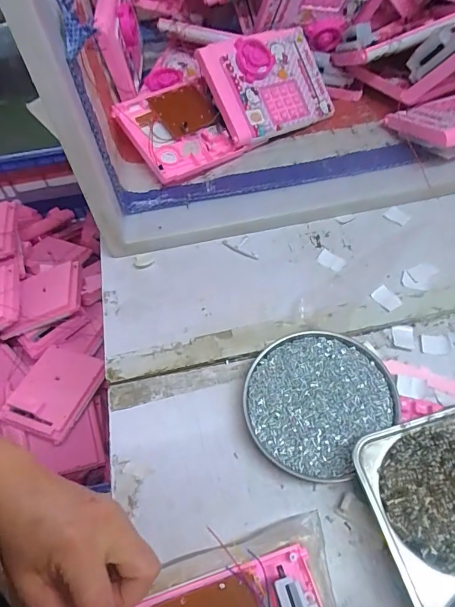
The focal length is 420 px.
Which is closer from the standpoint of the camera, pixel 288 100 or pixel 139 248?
pixel 139 248

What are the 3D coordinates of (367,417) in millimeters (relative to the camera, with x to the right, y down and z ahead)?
(124, 101, 371)

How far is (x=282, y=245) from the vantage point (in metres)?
0.500

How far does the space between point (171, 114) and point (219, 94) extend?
74 mm

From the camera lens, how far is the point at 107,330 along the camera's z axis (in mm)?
455

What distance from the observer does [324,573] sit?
0.305 meters

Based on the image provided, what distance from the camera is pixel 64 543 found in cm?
27.5

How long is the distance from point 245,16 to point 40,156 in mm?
656

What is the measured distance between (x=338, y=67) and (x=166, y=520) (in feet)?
2.051

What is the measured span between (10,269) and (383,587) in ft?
2.537

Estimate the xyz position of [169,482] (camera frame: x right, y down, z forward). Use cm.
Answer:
(-5.1, 15.9, 37.7)

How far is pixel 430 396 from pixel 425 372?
0.95 inches

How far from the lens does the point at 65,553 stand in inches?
10.76

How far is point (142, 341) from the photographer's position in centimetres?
44.4

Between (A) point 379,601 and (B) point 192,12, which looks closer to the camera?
(A) point 379,601

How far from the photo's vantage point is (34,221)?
108.2 cm

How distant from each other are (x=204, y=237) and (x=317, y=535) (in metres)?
0.332

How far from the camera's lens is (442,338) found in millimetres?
426

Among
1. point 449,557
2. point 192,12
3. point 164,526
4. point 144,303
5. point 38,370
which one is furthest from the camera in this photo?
point 38,370

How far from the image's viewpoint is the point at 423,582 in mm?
296

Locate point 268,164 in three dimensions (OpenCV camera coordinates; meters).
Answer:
(0.054, -0.182, 0.550)

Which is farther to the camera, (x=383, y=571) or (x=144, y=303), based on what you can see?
(x=144, y=303)

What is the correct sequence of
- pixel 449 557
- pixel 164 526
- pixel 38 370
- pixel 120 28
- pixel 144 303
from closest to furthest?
pixel 449 557 → pixel 164 526 → pixel 144 303 → pixel 120 28 → pixel 38 370
